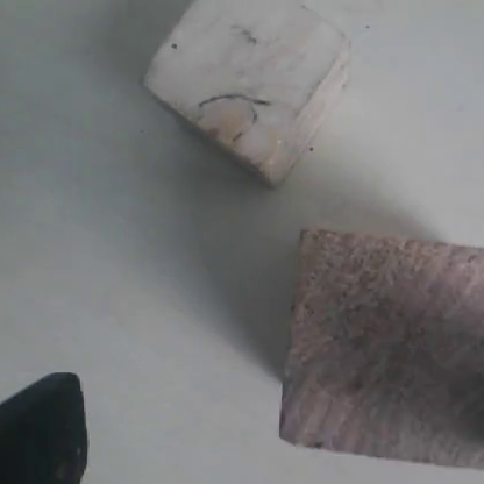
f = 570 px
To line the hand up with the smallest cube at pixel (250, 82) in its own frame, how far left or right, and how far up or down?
17 mm to the left; 64 mm up
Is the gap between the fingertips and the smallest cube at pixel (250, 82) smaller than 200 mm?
yes
